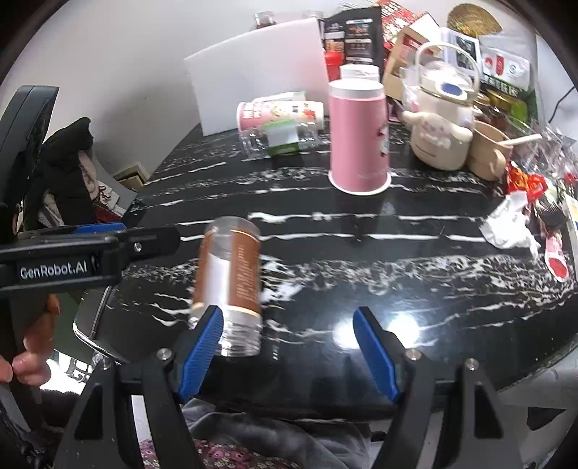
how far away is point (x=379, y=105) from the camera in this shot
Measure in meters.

Point (x=379, y=105) sits about 0.185 m away.

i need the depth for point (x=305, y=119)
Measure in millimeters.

327 mm, roughly.

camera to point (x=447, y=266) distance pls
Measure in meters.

I'd estimate 0.190 m.

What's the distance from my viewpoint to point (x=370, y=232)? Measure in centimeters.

Around 23.6 cm.

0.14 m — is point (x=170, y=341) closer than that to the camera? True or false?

False

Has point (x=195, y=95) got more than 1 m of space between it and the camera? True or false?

False

